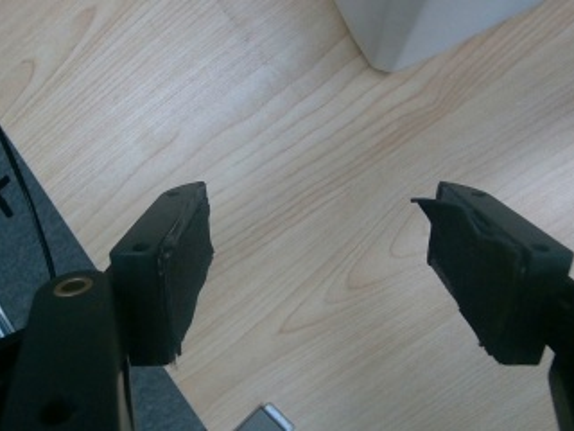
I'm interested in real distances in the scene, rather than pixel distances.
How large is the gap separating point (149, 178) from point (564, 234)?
235 mm

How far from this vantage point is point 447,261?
98 mm

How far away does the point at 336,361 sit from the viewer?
0.220 metres

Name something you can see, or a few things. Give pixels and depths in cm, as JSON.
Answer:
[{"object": "bin", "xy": [424, 27], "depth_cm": 16.0}]

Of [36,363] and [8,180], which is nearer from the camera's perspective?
[36,363]

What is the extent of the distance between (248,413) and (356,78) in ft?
0.664

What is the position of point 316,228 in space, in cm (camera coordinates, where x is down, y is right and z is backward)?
(0.8, 1.7, -22.2)

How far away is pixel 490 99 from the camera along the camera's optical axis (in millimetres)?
211

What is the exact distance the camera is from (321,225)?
222mm

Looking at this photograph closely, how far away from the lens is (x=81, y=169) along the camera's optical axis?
0.783ft

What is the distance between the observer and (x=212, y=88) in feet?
0.751

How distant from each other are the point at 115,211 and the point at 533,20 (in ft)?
0.854

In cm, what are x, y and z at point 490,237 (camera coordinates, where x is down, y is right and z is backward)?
(0.5, 4.3, -8.0)

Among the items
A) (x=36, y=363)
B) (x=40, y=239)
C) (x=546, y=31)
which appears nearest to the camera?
(x=36, y=363)

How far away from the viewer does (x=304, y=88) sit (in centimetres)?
22.3

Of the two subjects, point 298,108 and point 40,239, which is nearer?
point 298,108

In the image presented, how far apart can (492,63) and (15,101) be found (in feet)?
0.934

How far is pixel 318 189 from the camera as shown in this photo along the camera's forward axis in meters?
0.222
